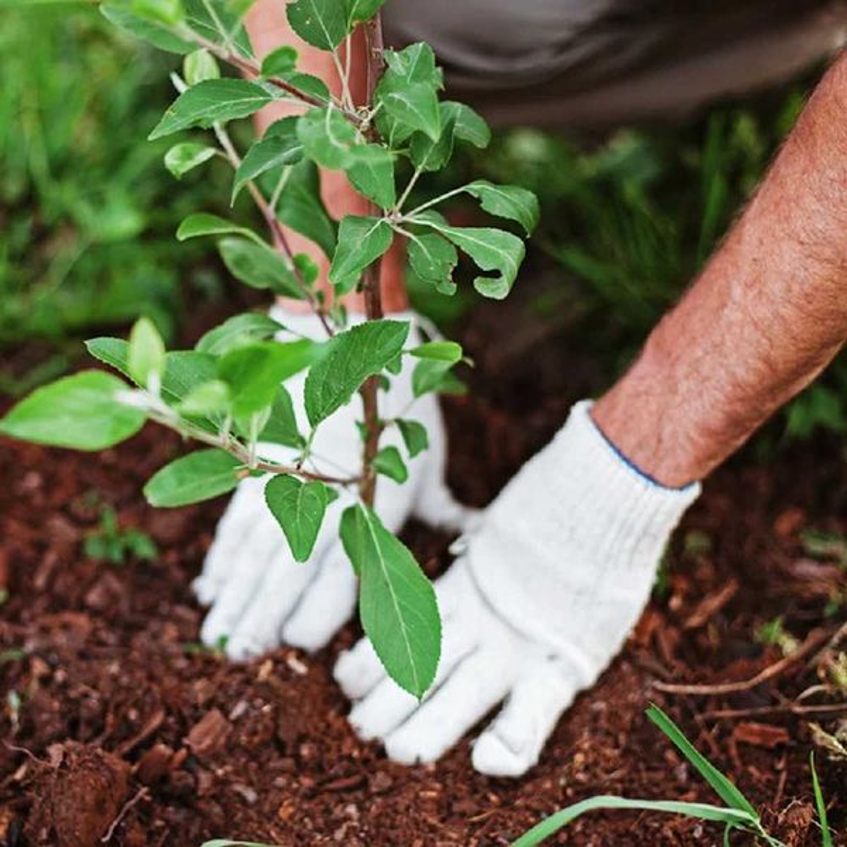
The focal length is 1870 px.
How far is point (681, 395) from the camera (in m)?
0.979
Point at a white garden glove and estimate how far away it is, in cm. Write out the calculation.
Pixel: (530, 606)
Opposite edges: (408, 761), (634, 470)
Span in pixels = sqrt((634 - 408)**2 + (761 - 470)**2) = 368 px
Physical span ~ 20.3 cm
Depth = focal length * physical span / span in pixels = 1870 * 20.3 / 368 = 103.2 cm
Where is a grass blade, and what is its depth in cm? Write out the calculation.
Pixel: (702, 764)
Opposite edges: (650, 707), (757, 822)
Span in pixels = sqrt((757 - 650)**2 + (822 - 707)**2) = 157 px
Physical span ~ 7.5 cm
Depth = focal length * physical span / span in pixels = 1870 * 7.5 / 157 = 89.3 cm
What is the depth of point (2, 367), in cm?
128.6
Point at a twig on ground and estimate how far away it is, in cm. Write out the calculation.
Pixel: (755, 679)
Opposite edges: (659, 691), (830, 640)
Span in pixels = sqrt((830 - 659)**2 + (691 - 640)**2) = 178 px
Physical span ~ 10.1 cm
Depth = focal length * physical span / span in pixels = 1870 * 10.1 / 178 = 106.1 cm
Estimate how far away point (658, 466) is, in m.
1.002
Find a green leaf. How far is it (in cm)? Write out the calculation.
Pixel: (393, 600)
Opposite edges: (357, 506), (425, 691)
Span in pixels = sqrt((425 - 357)**2 + (691 - 506)**2) = 197 px
Physical span ~ 9.2 cm
Depth = focal length * physical span / span in pixels = 1870 * 9.2 / 197 = 87.3 cm
